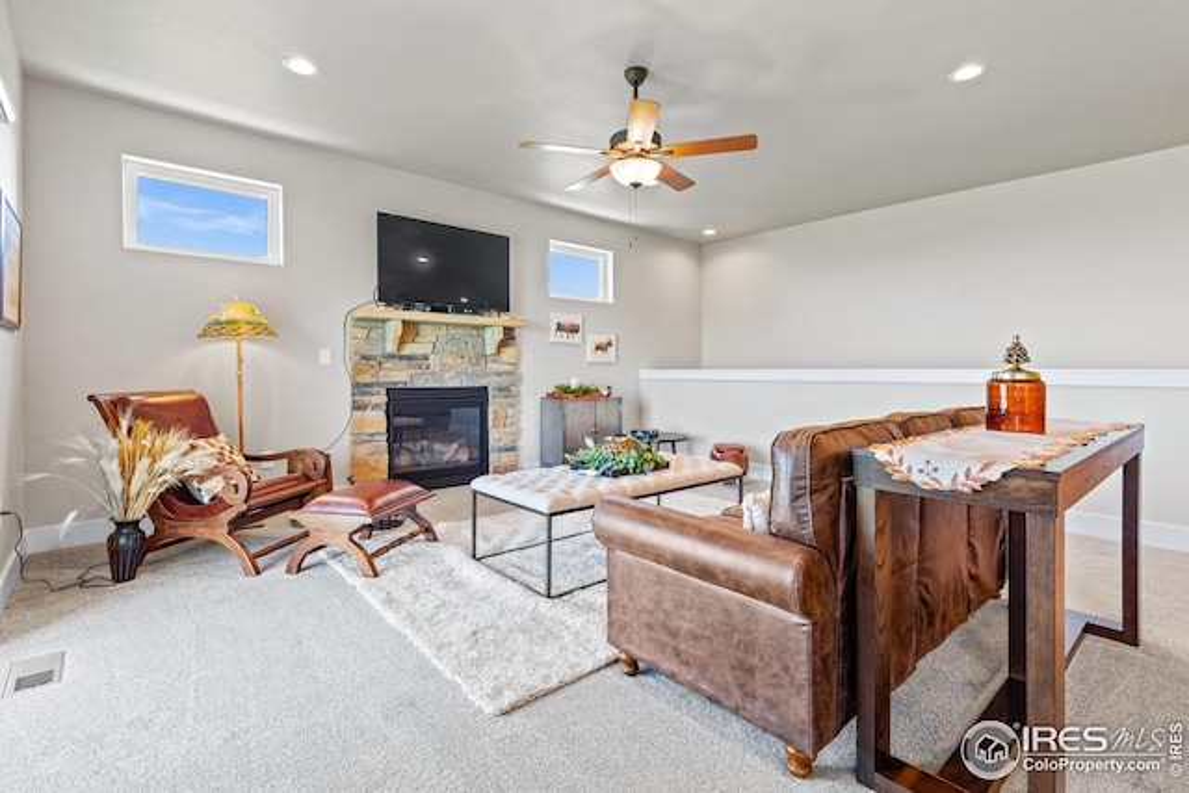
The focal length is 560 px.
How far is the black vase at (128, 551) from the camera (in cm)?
280.9
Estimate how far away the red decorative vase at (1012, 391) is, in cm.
167.5
